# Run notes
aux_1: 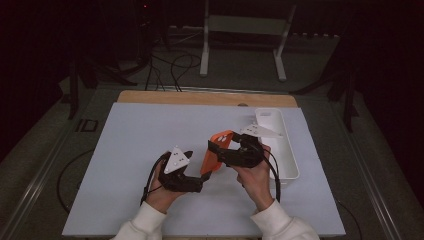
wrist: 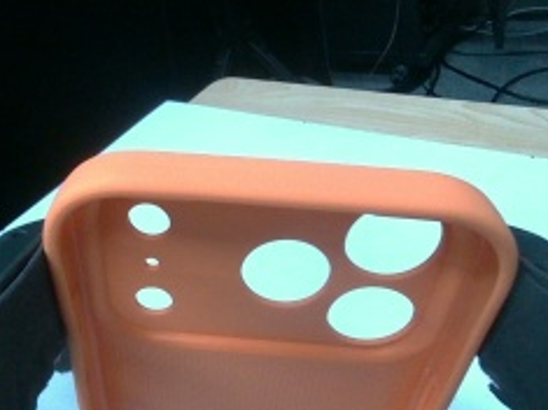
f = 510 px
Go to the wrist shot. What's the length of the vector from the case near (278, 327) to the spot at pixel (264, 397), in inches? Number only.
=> 0.7
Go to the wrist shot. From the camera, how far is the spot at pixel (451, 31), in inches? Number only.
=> 71.2
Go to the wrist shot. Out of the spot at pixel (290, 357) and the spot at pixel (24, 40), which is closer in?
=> spot at pixel (290, 357)
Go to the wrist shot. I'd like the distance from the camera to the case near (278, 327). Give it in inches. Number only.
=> 3.6
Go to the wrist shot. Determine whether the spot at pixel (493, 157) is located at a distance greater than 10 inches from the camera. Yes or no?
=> Yes
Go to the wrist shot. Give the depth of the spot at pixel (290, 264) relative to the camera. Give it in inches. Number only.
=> 14.3
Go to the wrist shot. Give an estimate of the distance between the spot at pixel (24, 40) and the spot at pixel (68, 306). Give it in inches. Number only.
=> 43.0
